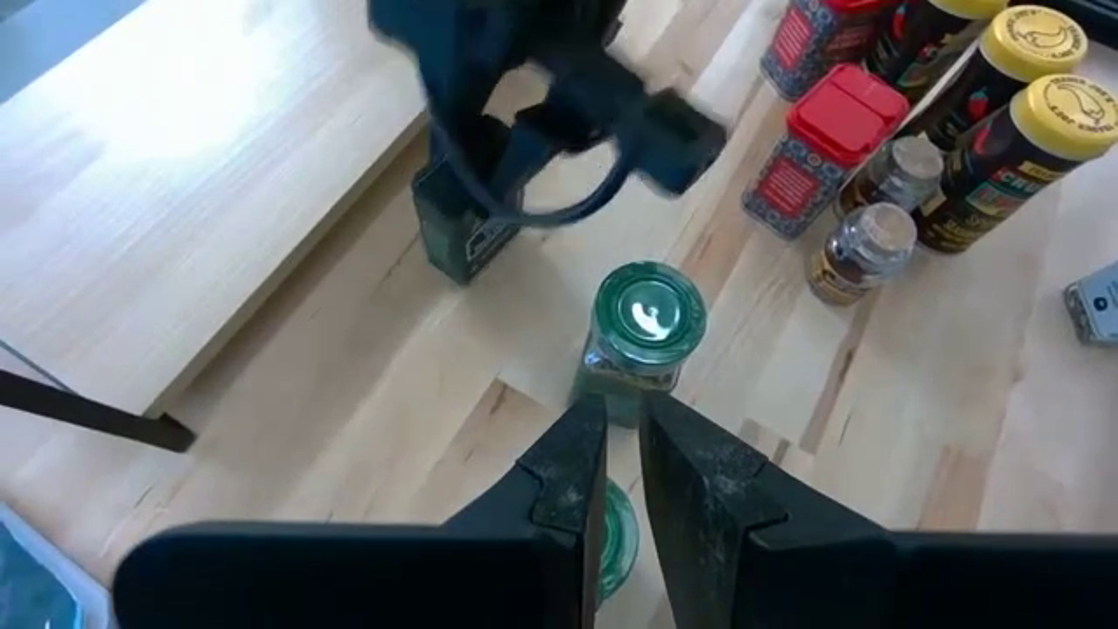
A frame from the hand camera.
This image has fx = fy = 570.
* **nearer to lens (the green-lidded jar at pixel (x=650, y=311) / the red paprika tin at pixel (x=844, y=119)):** green-lidded jar
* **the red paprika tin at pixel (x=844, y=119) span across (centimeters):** 4.3
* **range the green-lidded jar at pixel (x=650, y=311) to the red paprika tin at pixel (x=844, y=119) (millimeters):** 179
